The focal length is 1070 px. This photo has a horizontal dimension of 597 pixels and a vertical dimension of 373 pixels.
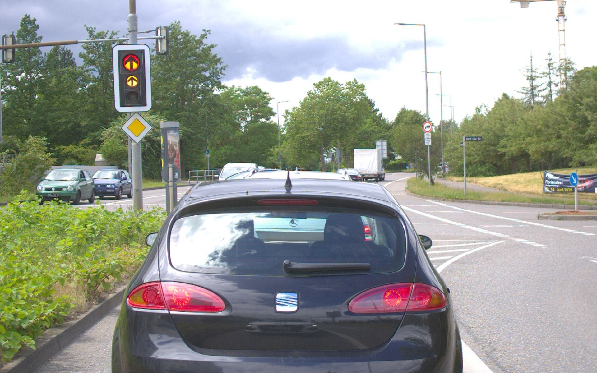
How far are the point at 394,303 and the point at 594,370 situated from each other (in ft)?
12.9

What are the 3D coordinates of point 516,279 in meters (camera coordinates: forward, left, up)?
(14.99, -3.09, -1.36)

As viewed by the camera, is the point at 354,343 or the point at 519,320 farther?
the point at 519,320

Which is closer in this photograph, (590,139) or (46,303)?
(46,303)

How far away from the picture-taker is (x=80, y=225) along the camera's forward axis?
15795mm

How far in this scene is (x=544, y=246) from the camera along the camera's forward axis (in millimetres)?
20786

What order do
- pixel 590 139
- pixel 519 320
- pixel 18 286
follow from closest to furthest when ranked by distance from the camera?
pixel 18 286
pixel 519 320
pixel 590 139

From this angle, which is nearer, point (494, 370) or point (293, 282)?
point (293, 282)

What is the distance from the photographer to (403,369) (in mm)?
4832

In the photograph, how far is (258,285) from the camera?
15.9 feet

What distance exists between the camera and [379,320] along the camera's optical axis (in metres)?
4.86

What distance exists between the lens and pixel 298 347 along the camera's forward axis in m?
4.77

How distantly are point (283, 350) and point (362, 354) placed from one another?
0.35 metres

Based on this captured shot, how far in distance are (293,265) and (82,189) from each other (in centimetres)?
3749

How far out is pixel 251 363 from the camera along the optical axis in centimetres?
479

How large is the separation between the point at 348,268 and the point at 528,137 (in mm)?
74420

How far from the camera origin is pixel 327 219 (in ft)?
16.7

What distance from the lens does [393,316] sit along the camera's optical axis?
4740 mm

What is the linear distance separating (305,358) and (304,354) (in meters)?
0.02

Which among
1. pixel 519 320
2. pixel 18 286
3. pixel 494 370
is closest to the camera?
pixel 494 370

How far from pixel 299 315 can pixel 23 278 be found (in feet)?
15.9

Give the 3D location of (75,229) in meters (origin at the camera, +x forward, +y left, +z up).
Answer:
(14.94, 3.10, -0.66)

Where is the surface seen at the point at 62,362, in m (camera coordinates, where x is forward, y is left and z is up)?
(8.26, 1.81, -1.39)
